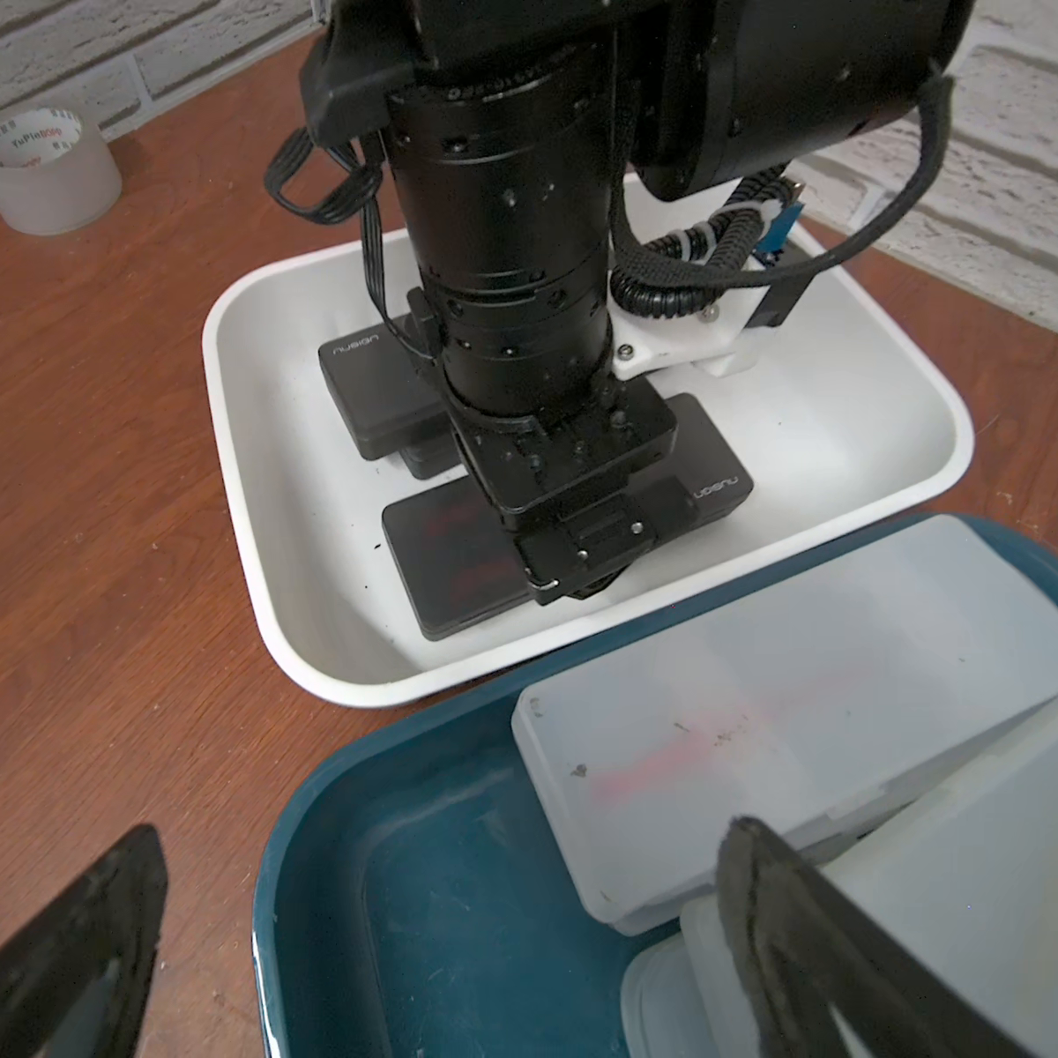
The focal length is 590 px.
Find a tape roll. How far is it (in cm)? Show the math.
Position in the image: (16, 145)
Endpoints: (16, 110), (75, 229)
Size in pixels = √((75 - 16)² + (229 - 110)²) = 133 px
Physical size ≈ 10.9 cm
Distance = focal length · physical size / size in pixels = 590 · 10.9 / 133 = 48.4 cm
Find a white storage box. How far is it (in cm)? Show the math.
Position in the image: (798, 707)
Endpoints: (550, 823), (1055, 607)
Size in pixels = √((1055 - 550)² + (823 - 607)²) = 549 px
Physical size ≈ 19.7 cm
Distance = focal length · physical size / size in pixels = 590 · 19.7 / 549 = 21.2 cm
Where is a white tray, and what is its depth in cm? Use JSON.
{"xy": [845, 424], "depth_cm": 34.0}
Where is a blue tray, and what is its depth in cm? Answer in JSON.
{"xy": [434, 945], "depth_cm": 24.5}
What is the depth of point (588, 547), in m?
0.212
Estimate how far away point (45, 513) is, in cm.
34.9
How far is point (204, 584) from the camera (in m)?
0.327
